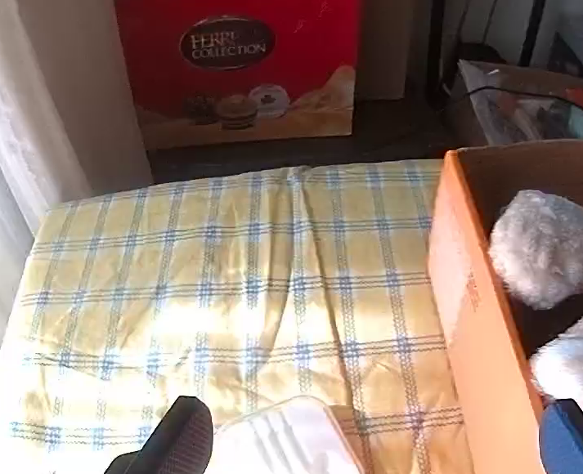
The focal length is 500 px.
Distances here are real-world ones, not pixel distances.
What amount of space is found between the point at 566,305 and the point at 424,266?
0.427ft

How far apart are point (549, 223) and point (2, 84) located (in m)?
0.35

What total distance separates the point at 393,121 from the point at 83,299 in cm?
55.0

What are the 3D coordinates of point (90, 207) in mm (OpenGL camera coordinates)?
(-157, 25, -372)

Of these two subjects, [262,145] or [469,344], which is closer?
[469,344]

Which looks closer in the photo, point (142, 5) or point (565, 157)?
point (565, 157)

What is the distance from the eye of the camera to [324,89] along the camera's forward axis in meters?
0.65

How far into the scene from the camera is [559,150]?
25.4 cm

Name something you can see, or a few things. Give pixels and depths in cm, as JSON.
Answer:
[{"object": "cardboard box", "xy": [494, 424], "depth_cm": 18.8}, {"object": "worktop", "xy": [216, 267], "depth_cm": 32.2}]

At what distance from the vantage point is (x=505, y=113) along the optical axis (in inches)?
26.50

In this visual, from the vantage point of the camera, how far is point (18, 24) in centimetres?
29.8

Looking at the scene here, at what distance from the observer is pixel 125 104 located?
52.6cm

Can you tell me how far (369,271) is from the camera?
0.31 metres

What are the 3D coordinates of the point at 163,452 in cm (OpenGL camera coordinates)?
(-2.6, -4.1, -8.9)

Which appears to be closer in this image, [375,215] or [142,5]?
[375,215]

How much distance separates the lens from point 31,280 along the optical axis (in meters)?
0.33

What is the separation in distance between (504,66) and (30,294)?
0.73 metres

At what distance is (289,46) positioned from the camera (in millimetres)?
600
